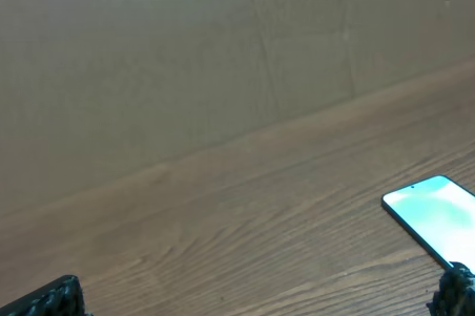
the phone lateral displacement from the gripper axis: Right: 19 cm.
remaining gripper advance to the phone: 17 cm.
